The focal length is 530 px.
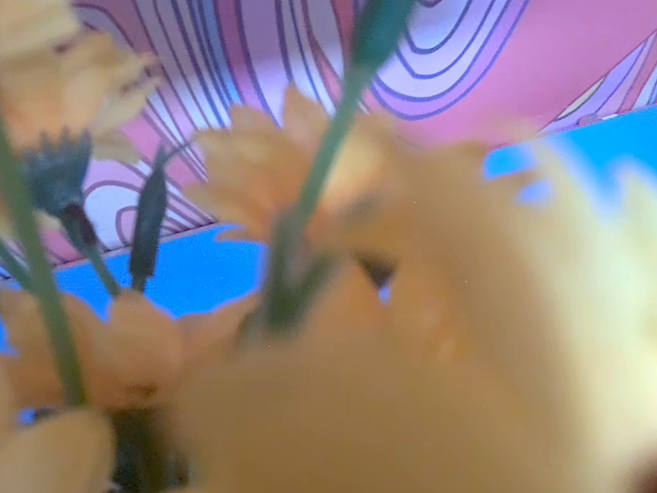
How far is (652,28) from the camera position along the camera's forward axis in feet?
1.990

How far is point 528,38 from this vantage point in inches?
21.40

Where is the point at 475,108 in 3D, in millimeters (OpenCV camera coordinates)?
(138, -121, 566)

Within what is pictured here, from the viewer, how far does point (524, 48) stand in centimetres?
55.0

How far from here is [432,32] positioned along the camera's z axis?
0.493 metres

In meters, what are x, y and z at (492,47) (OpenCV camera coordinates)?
(0.142, -0.162, 0.531)

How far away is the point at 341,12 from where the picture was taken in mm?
441

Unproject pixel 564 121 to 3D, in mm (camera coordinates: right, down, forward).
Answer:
(245, -118, 633)

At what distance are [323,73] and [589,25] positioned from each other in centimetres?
27.1

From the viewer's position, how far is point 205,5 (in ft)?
1.266

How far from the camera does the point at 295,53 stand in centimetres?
44.3

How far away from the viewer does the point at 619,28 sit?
58.6 cm

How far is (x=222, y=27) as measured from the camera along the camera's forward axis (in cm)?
40.2
